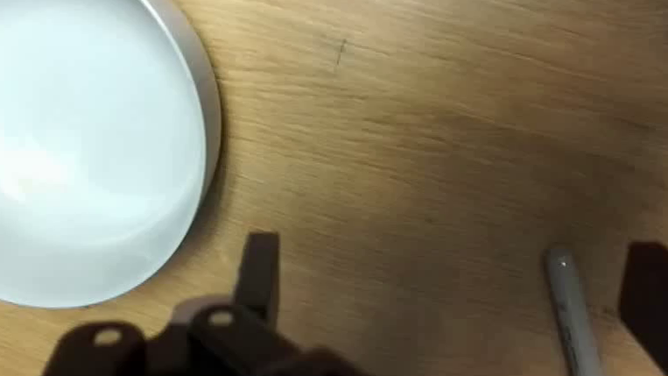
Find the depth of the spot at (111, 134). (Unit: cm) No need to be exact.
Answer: ~34 cm
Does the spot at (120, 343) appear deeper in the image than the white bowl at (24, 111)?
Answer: no
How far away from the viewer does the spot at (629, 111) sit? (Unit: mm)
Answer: ~314 mm
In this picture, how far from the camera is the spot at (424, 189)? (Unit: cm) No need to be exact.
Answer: ~34 cm
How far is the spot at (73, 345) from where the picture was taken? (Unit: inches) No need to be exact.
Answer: ~4 in
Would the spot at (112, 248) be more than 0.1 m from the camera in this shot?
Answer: yes
